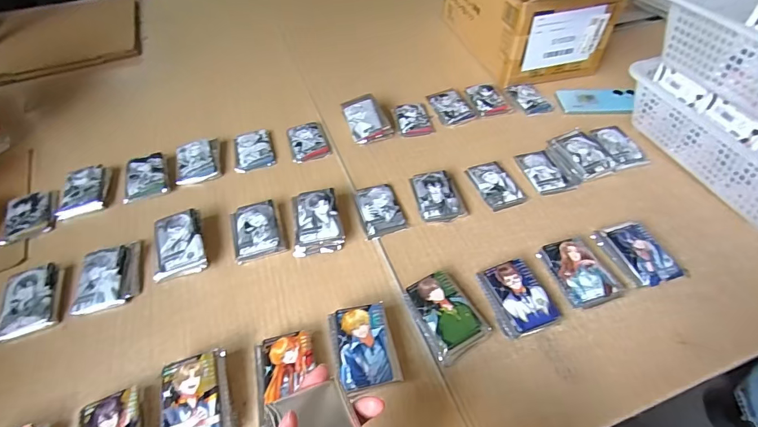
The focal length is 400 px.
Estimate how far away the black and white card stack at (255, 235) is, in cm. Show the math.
Endpoints: (247, 204), (262, 257)
Physical size ≈ 7.5 cm
Size in pixels = √((262 − 247)² + (257 − 204)²) = 55 px
Distance from the camera = focal length × physical size / size in pixels = 400 × 7.5 / 55 = 54.5 cm
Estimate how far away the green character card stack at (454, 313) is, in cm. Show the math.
Endpoints: (416, 282), (468, 349)
Physical size ≈ 9.9 cm
Size in pixels = √((468 − 416)² + (349 − 282)²) = 85 px
Distance from the camera = focal length × physical size / size in pixels = 400 × 9.9 / 85 = 46.6 cm
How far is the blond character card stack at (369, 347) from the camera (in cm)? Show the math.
Endpoints: (352, 307), (372, 387)
Physical size ≈ 8.9 cm
Size in pixels = √((372 − 352)² + (387 − 307)²) = 82 px
Distance from the camera = focal length × physical size / size in pixels = 400 × 8.9 / 82 = 43.4 cm
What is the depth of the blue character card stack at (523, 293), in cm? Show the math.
Endpoints: (502, 262), (535, 332)
Physical size ≈ 9.2 cm
Size in pixels = √((535 − 502)² + (332 − 262)²) = 77 px
Distance from the camera = focal length × physical size / size in pixels = 400 × 9.2 / 77 = 47.8 cm
